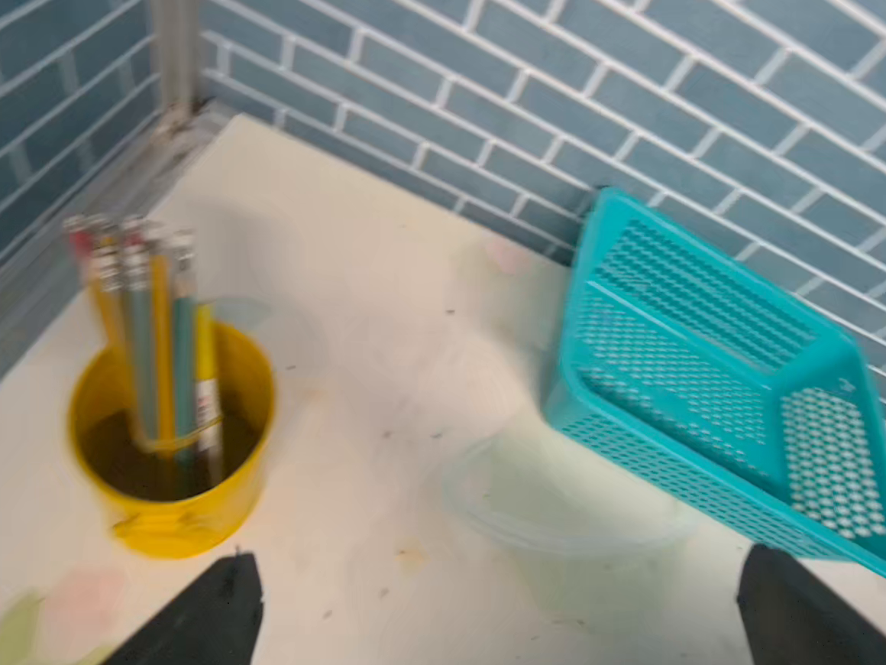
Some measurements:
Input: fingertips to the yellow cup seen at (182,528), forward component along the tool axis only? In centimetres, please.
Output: Approximately 12.9 centimetres.
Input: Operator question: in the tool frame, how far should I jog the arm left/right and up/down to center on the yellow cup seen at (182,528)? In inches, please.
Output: You'd move 6.9 inches to the left and 6.2 inches down.
